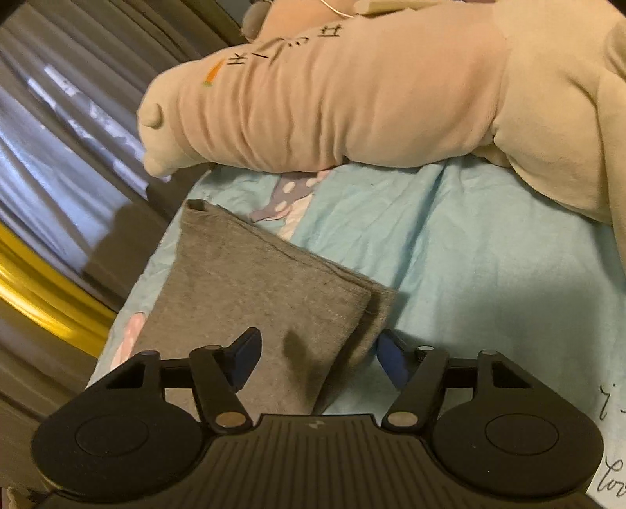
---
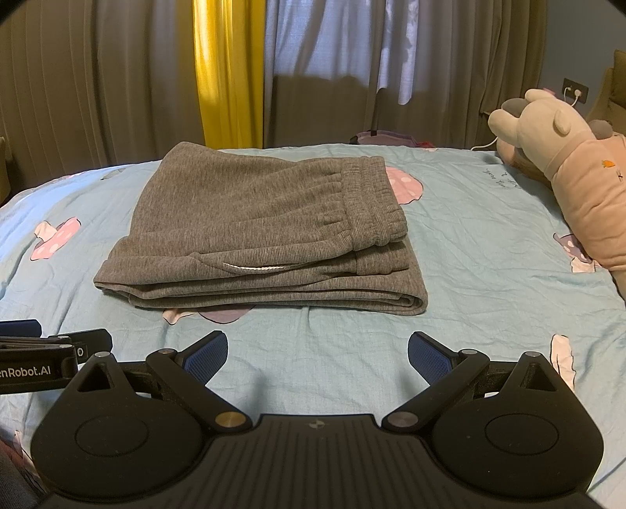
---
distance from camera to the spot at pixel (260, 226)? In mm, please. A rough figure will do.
237
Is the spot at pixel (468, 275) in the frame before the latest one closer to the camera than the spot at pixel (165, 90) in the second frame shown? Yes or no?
Yes
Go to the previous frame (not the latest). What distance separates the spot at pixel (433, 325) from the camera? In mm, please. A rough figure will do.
147
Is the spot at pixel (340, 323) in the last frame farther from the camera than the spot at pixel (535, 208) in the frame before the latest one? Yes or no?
Yes
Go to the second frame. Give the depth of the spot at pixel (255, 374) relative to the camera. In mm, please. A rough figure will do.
208
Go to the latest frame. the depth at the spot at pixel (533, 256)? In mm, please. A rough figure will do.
303
